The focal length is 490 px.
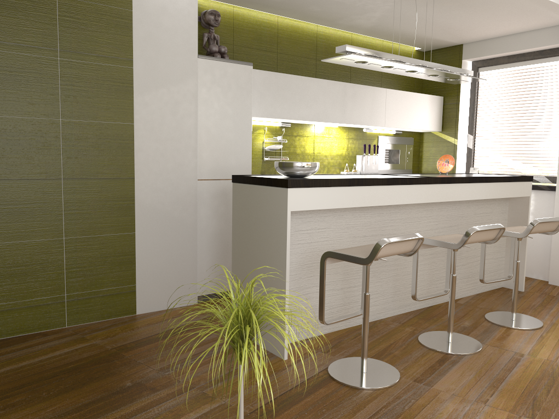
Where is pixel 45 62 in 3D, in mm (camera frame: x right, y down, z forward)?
(-1588, -997, 3290)

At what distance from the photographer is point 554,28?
5.02 m

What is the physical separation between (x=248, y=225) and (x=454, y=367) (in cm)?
159

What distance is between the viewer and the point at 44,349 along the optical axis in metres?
3.14

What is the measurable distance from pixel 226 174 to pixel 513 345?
2573 millimetres

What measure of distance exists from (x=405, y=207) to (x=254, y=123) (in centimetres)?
178

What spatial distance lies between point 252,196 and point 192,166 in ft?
3.18

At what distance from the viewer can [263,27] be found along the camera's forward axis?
4835 mm

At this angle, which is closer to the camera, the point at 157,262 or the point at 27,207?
the point at 27,207

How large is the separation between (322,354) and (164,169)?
188 centimetres

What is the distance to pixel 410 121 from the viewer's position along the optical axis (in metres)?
5.77

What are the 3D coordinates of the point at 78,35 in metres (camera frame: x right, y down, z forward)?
(-1.41, -1.22, 3.40)

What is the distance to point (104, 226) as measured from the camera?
11.9 feet

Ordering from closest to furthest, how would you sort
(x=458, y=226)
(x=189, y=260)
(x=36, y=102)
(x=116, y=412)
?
1. (x=116, y=412)
2. (x=36, y=102)
3. (x=189, y=260)
4. (x=458, y=226)

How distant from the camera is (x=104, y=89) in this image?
3536 mm

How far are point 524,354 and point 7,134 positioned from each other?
3708 millimetres

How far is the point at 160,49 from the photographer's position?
3.76 metres

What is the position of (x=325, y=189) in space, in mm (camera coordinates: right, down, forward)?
(294, -128, 3106)

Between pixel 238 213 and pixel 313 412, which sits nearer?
pixel 313 412

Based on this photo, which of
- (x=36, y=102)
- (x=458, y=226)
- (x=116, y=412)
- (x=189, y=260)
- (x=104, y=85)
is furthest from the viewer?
(x=458, y=226)

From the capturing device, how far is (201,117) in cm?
402

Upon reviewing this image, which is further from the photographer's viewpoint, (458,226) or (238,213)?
(458,226)

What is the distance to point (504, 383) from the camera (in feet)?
9.14
